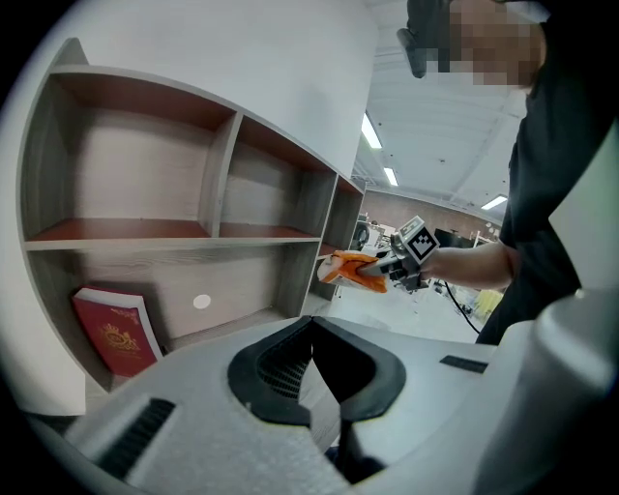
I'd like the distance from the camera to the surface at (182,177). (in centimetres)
23.2 centimetres
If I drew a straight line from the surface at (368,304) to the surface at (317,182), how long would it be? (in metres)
2.233 metres
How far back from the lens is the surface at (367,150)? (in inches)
121.2 inches
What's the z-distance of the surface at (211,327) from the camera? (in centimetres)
38.9 centimetres
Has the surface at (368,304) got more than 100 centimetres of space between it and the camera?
yes
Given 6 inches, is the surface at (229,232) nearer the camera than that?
no
